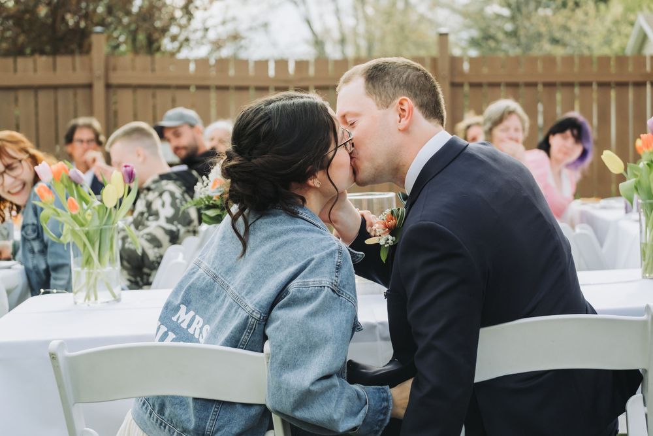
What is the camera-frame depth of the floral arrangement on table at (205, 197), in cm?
304.3
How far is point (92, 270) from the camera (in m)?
2.543
